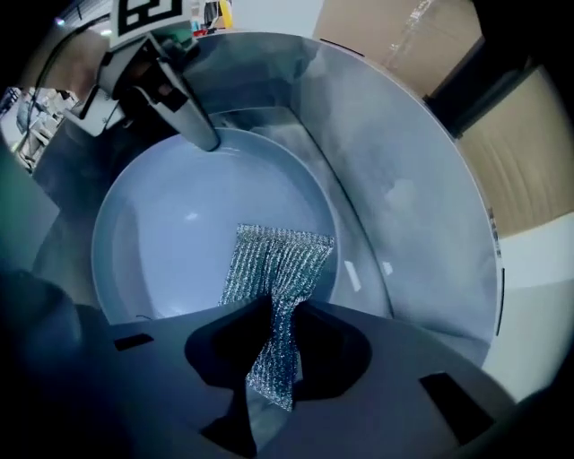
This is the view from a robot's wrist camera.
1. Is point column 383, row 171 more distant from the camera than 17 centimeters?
nope
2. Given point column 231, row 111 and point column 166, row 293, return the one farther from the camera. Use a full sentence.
Seen from the camera, of point column 231, row 111 and point column 166, row 293 the further one is point column 231, row 111.
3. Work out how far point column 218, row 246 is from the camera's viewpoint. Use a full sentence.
The depth of point column 218, row 246 is 13 centimeters.
